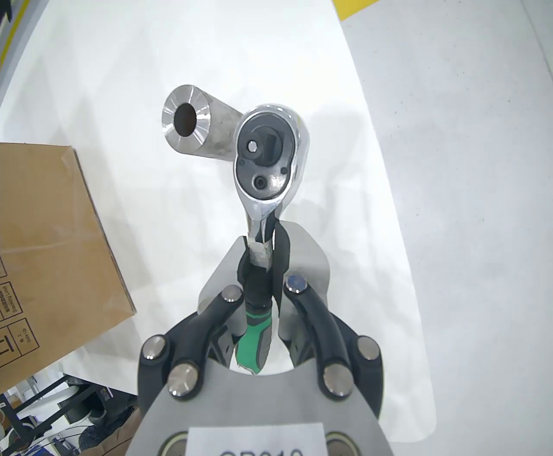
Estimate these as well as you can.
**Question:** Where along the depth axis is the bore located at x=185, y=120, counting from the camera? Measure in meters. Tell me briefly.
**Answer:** Its depth is about 0.13 m.

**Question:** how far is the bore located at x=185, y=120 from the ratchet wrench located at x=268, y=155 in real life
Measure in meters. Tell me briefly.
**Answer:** About 0.08 m.

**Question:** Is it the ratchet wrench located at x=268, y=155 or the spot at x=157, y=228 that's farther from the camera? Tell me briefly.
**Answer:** The spot at x=157, y=228, I'd say.

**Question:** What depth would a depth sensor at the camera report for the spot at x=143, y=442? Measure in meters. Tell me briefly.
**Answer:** Roughly 0.05 m from the viewpoint.

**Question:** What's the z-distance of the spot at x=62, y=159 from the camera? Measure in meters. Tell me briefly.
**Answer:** It's 0.24 m away.

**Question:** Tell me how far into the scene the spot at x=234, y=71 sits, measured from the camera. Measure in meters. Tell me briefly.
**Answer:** Depth: 0.15 m.

